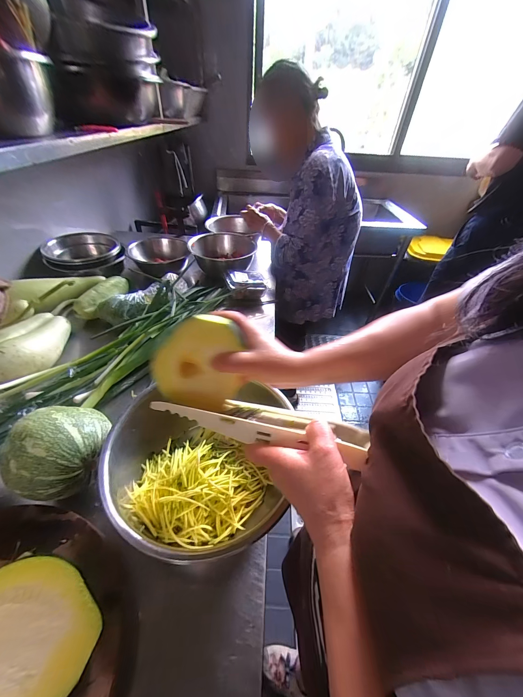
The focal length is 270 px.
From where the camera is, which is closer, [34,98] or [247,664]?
[247,664]

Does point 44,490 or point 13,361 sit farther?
point 13,361

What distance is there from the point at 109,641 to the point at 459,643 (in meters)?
0.361

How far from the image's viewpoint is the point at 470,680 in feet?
0.331

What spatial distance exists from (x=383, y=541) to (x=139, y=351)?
1.852 feet

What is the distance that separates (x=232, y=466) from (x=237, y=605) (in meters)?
0.166

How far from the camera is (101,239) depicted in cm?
94.8

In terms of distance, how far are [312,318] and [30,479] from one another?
35.48 inches

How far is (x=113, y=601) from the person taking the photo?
1.002 ft

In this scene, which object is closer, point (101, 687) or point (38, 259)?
point (101, 687)

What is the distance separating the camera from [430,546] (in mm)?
131

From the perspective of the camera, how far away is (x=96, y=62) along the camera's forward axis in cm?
63.9

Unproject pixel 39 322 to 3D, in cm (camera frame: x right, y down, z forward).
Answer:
(-55.2, -6.4, 66.2)

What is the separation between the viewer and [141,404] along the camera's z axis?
425 mm

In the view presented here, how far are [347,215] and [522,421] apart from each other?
896mm

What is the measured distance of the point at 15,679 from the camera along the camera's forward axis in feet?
0.771

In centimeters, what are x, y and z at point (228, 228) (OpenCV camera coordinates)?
(-15.2, -56.2, 124.0)

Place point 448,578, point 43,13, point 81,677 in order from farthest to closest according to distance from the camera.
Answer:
1. point 43,13
2. point 81,677
3. point 448,578

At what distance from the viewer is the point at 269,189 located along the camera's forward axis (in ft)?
6.868

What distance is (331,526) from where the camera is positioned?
0.698 feet

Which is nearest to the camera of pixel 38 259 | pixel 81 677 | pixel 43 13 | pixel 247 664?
pixel 81 677

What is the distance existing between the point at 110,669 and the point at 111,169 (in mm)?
1499

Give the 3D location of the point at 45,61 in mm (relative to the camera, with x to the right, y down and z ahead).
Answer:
(-381, -505, 467)
